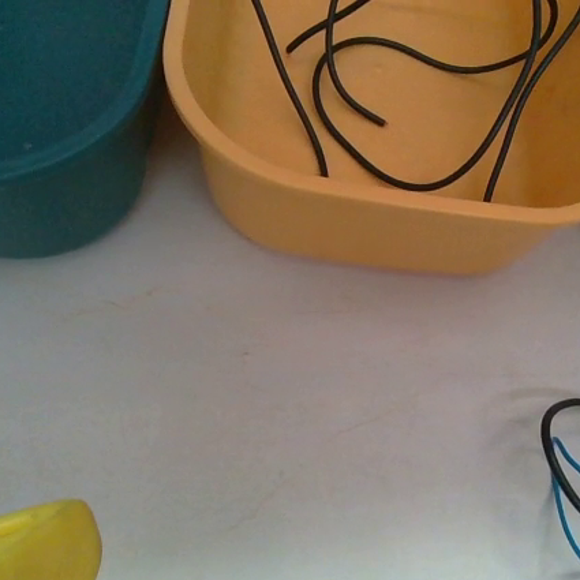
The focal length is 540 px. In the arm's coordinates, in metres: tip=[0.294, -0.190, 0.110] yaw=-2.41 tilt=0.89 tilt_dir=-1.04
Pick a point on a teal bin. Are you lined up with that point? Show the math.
Teal bin: at (42, 89)
Going straight down, the gripper lands at: (297, 544)
Offset right in the image ≈ -0.113 m
Offset up in the image ≈ 0.172 m
Image right, in the arm's axes = (cos(yaw), sin(yaw)) = (cos(-2.41), sin(-2.41)) = (-0.744, -0.668)
Image up, in the arm's axes = (-sin(yaw), cos(yaw)) = (0.668, -0.744)
Move = offset right × image right + offset up × image up = -0.113 × (-0.744, -0.668) + 0.172 × (0.668, -0.744) = (0.199, -0.052) m
New position = tip + move = (0.294, -0.190) + (0.199, -0.052) = (0.493, -0.242) m
Length of the move = √(0.199² + (-0.052)²) = 0.206 m
Lined up (within 0.02 m)? 0.206 ≥ 0.02, so no
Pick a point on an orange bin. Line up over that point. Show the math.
Orange bin: at (569, 167)
Going straight down, the gripper lands at: (297, 544)
Offset right in the image ≈ 0.105 m
Offset up in the image ≈ 0.147 m
Image right, in the arm's axes = (cos(yaw), sin(yaw)) = (cos(-2.41), sin(-2.41)) = (-0.744, -0.668)
Image up, in the arm's axes = (-sin(yaw), cos(yaw)) = (0.668, -0.744)
Move = offset right × image right + offset up × image up = 0.105 × (-0.744, -0.668) + 0.147 × (0.668, -0.744) = (0.020, -0.180) m
New position = tip + move = (0.294, -0.190) + (0.020, -0.180) = (0.314, -0.370) m
Length of the move = √(0.020² + (-0.180)²) = 0.181 m
Lined up before moving (within 0.02 m)? 0.181 ≥ 0.02, so no
